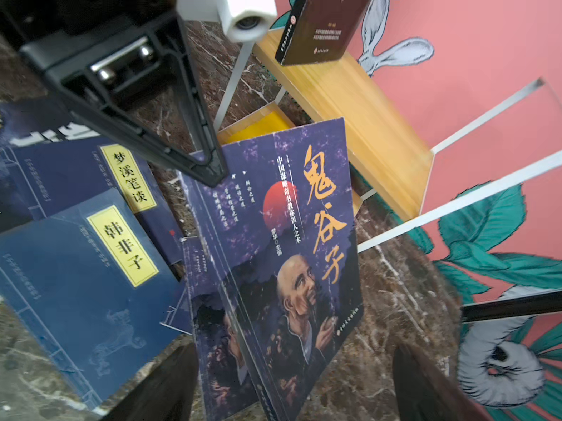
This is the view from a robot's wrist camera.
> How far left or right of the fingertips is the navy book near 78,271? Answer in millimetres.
left: 231 mm
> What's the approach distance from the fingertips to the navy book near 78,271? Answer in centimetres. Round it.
15 cm
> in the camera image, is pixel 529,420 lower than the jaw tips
yes
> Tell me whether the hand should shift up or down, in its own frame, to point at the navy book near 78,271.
down
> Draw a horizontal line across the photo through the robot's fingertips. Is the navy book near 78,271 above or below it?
above
